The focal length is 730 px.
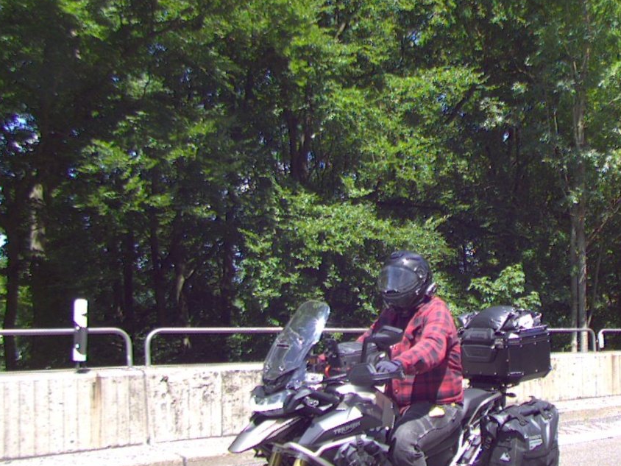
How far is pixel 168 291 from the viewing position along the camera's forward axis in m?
24.0

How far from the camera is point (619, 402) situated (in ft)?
34.7

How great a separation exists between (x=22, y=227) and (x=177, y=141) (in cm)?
754

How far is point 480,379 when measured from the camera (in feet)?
13.2

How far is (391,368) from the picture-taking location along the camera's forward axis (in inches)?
140

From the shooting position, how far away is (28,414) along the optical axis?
6.53 m

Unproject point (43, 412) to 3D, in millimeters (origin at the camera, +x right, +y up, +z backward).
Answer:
(-2376, -1561, -6606)

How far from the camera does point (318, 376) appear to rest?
3578 millimetres

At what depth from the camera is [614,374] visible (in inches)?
466

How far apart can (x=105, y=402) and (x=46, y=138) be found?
7.75 meters

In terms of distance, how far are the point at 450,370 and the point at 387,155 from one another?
13.5 metres

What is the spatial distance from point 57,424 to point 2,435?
1.54 ft

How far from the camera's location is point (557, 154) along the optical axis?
699 inches

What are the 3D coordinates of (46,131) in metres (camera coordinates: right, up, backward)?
(-4.62, 1.68, -13.49)

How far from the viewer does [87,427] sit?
22.3 ft

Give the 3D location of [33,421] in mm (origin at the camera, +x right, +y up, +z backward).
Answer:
(-2444, -1619, -6542)

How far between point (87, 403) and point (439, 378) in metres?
4.04
